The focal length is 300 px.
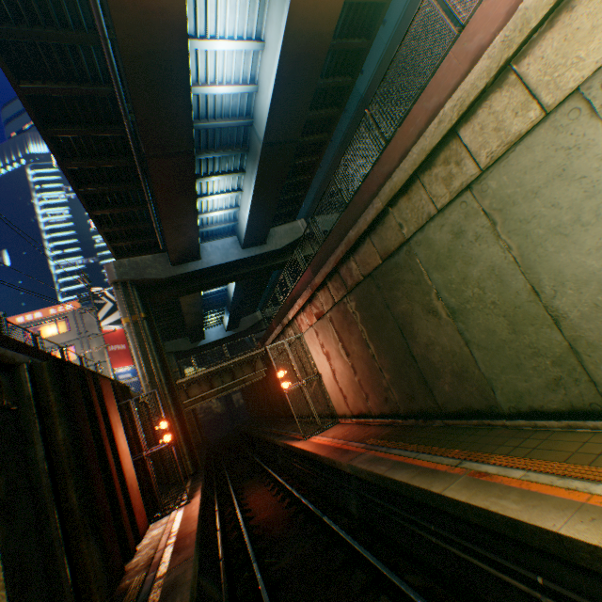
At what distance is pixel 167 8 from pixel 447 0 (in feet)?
26.0

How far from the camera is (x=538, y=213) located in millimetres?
5055

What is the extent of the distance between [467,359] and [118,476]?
11.2 meters

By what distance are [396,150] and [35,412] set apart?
11098 mm

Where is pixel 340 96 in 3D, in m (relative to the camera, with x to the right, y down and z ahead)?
(2.21, -11.33, 16.67)

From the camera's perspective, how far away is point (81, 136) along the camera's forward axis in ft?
42.0

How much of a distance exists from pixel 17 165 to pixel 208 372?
237 ft

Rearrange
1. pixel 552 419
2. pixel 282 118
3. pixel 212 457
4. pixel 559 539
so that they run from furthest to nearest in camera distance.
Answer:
pixel 212 457 → pixel 282 118 → pixel 552 419 → pixel 559 539

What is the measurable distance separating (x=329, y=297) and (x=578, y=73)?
9.21m

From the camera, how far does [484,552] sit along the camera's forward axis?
4.52m

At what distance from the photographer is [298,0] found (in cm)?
995

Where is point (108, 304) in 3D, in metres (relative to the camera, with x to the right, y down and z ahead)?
(-21.01, 0.36, 32.88)

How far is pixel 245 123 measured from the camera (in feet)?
49.2

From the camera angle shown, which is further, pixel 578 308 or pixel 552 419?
pixel 552 419

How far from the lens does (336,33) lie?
13195mm

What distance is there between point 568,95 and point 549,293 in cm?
300

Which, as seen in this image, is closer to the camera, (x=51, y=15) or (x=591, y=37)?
(x=591, y=37)

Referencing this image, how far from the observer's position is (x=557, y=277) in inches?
200

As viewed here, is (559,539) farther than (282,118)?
No

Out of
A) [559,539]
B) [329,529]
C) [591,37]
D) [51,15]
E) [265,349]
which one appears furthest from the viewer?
[265,349]

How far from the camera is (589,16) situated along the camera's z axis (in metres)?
3.88

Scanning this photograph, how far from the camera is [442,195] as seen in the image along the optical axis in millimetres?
6477

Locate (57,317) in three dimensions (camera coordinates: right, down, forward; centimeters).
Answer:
(-2403, 163, 2975)
